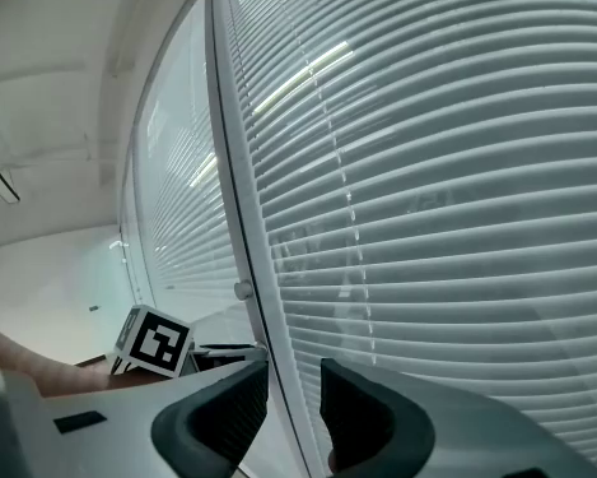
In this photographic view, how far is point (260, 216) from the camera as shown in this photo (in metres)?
0.31

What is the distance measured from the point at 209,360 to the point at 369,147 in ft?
1.03

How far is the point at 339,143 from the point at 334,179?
4.3cm

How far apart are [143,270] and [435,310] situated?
1.62m

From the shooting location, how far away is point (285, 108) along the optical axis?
10.14 inches

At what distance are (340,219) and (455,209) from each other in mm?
123

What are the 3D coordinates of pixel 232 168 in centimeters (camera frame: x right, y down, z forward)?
(-10.7, -11.6, 30.1)

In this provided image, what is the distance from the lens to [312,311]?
0.881ft

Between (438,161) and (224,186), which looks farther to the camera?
(224,186)

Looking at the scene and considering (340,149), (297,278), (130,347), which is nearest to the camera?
(130,347)

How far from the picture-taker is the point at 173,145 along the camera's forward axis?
52.4 cm

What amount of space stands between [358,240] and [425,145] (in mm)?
121

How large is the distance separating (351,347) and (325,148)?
26.0 cm

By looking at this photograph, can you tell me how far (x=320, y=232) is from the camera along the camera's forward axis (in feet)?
0.82

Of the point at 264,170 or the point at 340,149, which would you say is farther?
the point at 264,170

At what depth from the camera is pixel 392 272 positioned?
0.20 m

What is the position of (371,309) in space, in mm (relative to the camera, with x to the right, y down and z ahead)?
(88, 82, 213)

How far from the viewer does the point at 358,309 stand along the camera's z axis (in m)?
0.22

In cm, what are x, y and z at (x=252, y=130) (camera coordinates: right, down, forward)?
(-7.4, -18.1, 29.9)

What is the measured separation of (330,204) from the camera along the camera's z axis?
23.7 cm

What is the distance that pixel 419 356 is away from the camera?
175 millimetres

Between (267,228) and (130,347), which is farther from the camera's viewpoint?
(267,228)

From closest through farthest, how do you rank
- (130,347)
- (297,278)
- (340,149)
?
(130,347), (340,149), (297,278)
